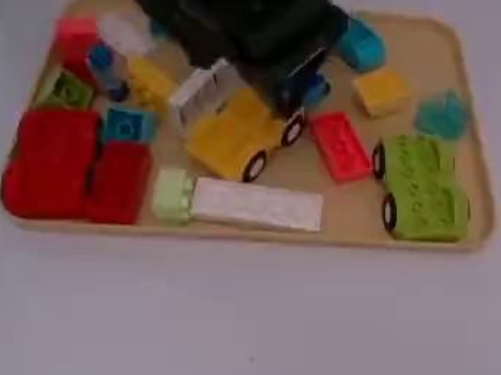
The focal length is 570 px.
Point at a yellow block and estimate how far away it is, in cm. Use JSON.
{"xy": [382, 89], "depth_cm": 49.3}
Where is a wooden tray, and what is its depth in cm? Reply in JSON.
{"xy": [424, 51], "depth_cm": 55.7}
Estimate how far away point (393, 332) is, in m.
0.395
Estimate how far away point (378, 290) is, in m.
0.412
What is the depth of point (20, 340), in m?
0.367
